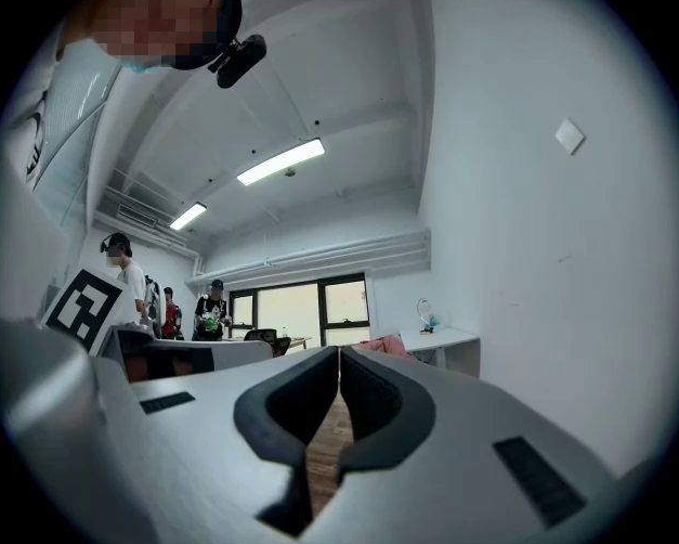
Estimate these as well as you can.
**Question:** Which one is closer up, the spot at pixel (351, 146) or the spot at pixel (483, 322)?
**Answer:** the spot at pixel (483, 322)

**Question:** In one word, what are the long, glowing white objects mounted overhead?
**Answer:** Lights

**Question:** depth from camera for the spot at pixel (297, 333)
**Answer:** about 2.99m

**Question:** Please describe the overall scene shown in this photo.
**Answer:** This is a wide, fisheye view of a white-walled room, with a grey gripper and its black jaws in the foreground. Several people, some wearing caps, are towards the left, and another person leans in close at the upper left. Dark-framed windows are at the far end, and a white table stands against the wall on the right.

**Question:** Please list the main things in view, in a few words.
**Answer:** Gripper jaws, people, ceiling lights, windows, table, printed marker.

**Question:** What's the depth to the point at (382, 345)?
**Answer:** about 1.27m

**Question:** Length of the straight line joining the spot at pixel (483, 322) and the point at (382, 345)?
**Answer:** about 0.80m

